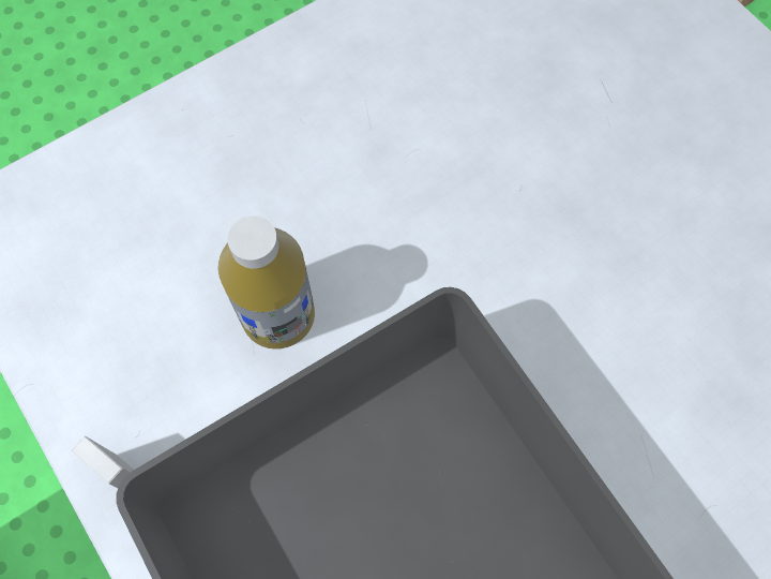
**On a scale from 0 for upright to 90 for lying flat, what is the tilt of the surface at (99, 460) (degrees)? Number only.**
90

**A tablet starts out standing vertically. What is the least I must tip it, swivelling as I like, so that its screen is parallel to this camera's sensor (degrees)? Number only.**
68

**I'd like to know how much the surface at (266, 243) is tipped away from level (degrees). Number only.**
1

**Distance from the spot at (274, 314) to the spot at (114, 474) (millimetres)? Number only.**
142

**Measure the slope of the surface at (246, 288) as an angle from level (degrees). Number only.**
60

